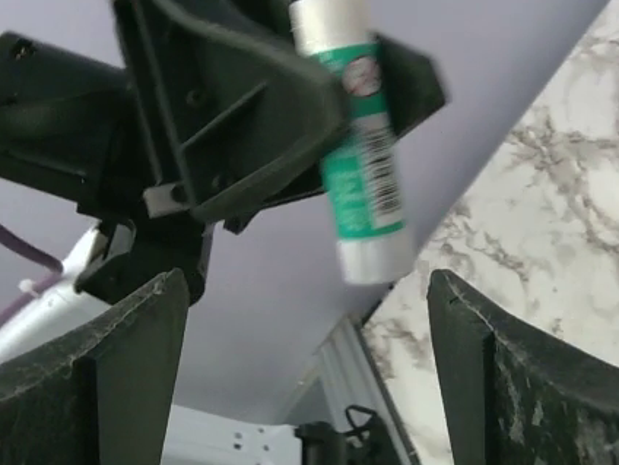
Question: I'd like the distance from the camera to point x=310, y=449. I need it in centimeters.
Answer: Around 57.8 cm.

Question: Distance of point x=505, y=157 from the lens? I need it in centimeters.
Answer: Around 72.0 cm.

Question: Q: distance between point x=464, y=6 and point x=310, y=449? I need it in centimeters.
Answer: Around 54.2 cm.

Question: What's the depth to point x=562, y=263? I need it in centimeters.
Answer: Around 57.7 cm.

